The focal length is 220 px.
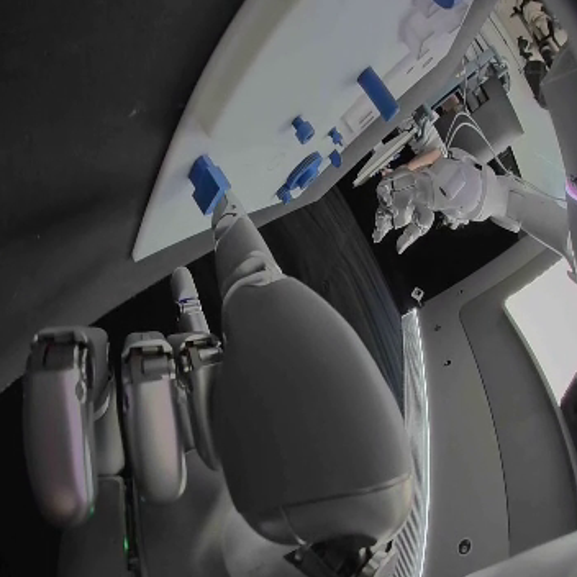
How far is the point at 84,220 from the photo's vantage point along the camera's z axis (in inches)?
3.32

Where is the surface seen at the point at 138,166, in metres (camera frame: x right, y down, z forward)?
(-0.077, -0.055, 0.094)

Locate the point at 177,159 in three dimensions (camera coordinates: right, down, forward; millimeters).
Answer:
(-60, -61, 109)

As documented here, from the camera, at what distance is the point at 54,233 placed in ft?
0.229

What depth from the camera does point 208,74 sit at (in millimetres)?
78

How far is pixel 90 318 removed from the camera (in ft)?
0.569

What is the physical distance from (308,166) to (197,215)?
0.581 feet

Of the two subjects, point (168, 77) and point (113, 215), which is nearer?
point (168, 77)

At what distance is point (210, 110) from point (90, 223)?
8.4 cm

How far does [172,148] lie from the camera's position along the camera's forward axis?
0.330ft

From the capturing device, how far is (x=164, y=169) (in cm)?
10.8

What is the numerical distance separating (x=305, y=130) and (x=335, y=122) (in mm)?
131

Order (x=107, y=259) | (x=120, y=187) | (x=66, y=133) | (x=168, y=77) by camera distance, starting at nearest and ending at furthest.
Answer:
(x=66, y=133) < (x=168, y=77) < (x=120, y=187) < (x=107, y=259)

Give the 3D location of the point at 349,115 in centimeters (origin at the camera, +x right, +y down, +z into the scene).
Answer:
(8.2, -17.0, 24.5)

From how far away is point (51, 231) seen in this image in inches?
2.63

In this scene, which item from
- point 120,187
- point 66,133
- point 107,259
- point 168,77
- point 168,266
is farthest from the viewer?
point 168,266

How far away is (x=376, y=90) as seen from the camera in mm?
146

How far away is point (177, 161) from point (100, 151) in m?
0.047

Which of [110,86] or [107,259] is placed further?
[107,259]

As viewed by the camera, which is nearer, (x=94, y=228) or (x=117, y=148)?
(x=117, y=148)

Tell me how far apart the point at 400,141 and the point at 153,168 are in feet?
5.964

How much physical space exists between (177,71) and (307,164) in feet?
0.818

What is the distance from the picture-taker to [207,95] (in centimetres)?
8.4
